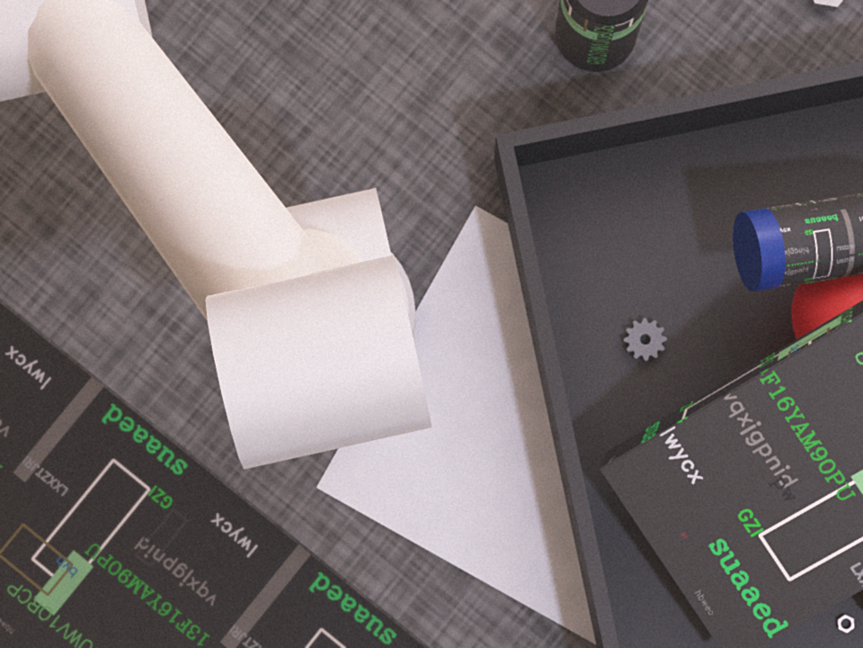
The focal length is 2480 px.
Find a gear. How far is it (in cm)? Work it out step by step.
Pixel: (645, 331)
Opposite edges: (631, 328), (657, 351)
Size in the image = √((657 - 631)² + (351 - 328)²) = 35 px
Actual size ≈ 2.2 cm
Depth = focal length × actual size / size in the image = 2480 × 2.2 / 35 = 155.9 cm
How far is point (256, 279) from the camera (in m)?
1.202
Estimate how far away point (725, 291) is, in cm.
158.9
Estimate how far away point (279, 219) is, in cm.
124.1
